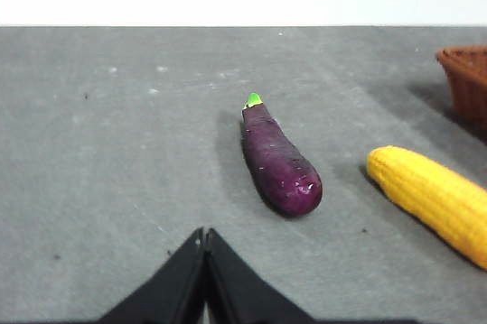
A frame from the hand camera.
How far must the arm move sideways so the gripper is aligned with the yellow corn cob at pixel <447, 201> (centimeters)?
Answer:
It's 17.1 cm right.
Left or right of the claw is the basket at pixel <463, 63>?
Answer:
For the basket at pixel <463, 63>, it's right.
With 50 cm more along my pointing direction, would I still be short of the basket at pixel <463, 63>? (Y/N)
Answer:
N
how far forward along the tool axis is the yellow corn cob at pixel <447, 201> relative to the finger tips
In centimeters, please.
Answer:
Close to 14.7 cm.
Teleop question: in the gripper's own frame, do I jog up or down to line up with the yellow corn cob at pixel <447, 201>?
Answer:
Move the gripper down.
